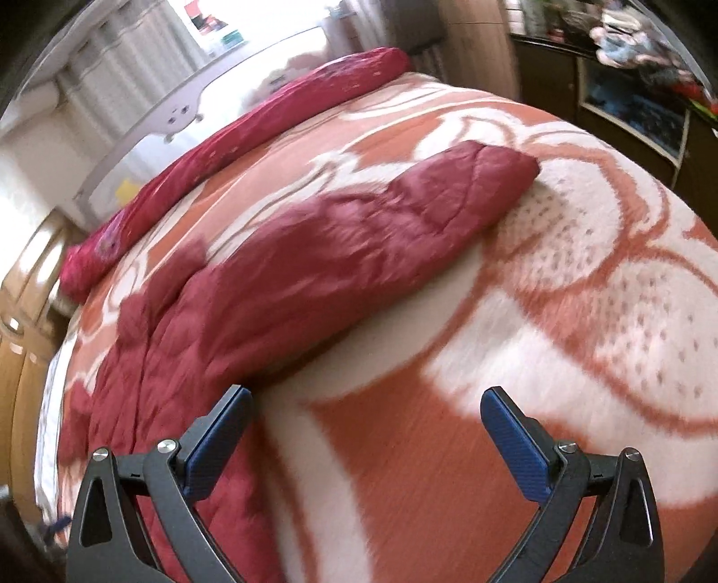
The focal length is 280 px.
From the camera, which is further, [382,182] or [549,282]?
[382,182]

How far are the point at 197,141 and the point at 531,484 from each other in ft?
5.574

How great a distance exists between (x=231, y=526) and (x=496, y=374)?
21.3 centimetres

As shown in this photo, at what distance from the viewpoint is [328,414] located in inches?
8.04

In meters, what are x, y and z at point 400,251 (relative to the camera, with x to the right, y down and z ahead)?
(0.031, -0.048, 0.229)

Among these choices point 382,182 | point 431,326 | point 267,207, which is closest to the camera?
point 431,326

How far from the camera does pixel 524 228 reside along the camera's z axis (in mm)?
220

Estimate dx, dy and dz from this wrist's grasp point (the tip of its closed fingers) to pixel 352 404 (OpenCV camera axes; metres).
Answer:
(-0.010, 0.036, 0.071)

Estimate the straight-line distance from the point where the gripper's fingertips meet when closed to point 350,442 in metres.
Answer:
0.082

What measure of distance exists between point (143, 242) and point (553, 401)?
3.630 ft

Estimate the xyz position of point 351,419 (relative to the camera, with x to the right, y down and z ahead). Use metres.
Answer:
(-0.009, 0.083, 0.194)

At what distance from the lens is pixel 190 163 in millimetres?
730

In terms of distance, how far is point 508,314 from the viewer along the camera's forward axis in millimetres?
190

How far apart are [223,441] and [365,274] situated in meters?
0.161

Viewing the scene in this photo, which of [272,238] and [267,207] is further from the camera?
[267,207]

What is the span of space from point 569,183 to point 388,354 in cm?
26.1

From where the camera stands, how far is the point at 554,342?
158 mm

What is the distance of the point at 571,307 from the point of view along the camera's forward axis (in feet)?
0.541

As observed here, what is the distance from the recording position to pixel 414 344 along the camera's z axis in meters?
0.209

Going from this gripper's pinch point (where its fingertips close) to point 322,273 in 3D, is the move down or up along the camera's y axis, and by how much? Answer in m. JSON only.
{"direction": "up", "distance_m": 0.063}

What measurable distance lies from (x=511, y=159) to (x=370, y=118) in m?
0.440

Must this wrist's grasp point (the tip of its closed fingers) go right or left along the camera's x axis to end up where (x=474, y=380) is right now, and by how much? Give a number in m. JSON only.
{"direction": "right", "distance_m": 0.073}

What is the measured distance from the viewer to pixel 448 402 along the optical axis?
173 millimetres

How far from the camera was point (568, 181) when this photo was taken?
8.40 inches

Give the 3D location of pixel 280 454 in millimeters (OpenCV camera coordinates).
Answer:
(-69, 120, 197)

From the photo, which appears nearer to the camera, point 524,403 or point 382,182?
point 524,403

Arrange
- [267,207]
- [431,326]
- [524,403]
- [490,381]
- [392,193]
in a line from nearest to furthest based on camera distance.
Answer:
[524,403] → [490,381] → [431,326] → [392,193] → [267,207]
